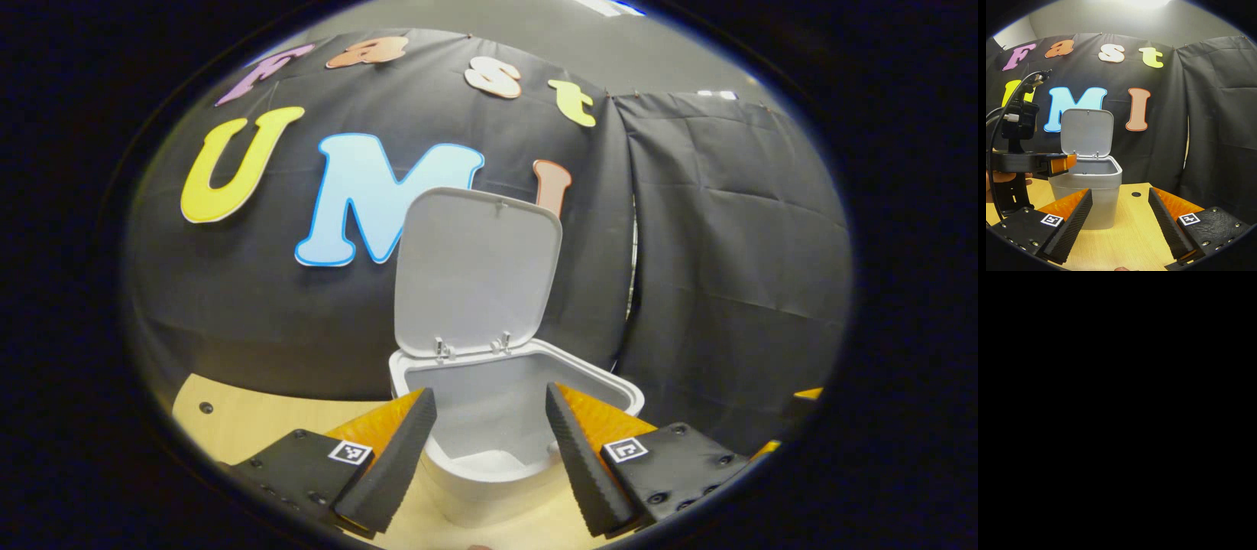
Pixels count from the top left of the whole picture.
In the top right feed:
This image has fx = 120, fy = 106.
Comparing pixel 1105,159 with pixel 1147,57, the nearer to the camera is pixel 1105,159.
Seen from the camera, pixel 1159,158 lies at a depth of thirty-one inches.
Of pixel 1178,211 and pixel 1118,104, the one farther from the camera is pixel 1118,104.
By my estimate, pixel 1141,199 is twenty-one inches from the camera.
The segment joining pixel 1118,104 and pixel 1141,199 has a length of twenty-four inches.
